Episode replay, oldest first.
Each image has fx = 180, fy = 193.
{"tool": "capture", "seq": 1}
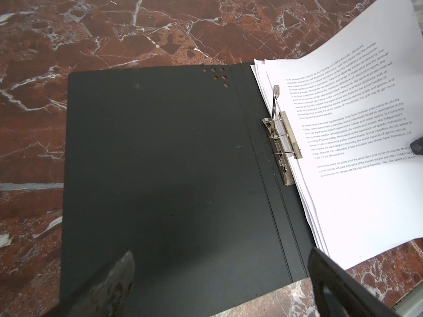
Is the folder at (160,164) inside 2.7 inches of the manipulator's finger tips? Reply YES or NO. NO.
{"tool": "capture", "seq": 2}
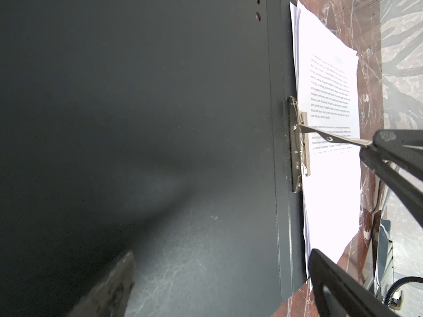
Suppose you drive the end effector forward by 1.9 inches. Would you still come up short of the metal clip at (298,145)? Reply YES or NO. YES.
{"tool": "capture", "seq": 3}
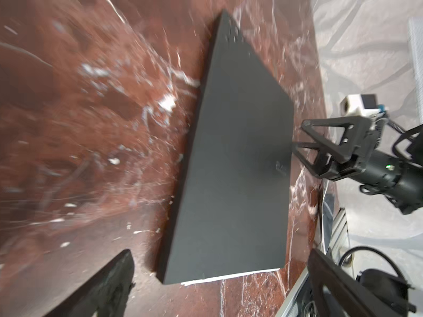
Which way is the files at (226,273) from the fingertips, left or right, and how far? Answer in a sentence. For the fingers to line up with the files at (226,273), the hand should shift 0.3 inches right.
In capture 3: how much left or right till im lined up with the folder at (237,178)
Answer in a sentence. I need to move sideways to line up with the folder at (237,178), and the move is 1.0 inches right.
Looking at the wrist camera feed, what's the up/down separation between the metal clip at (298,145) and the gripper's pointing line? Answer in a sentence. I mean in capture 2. Looking through the wrist camera, the vertical separation between the gripper's forward line and the metal clip at (298,145) is 0.4 inches up.
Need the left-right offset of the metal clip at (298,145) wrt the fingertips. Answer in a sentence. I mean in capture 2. The lateral shift required before the jaws line up with the metal clip at (298,145) is 3.5 inches right.
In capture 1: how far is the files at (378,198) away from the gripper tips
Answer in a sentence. From the end effector fingertips to the files at (378,198) it is 11.2 inches.
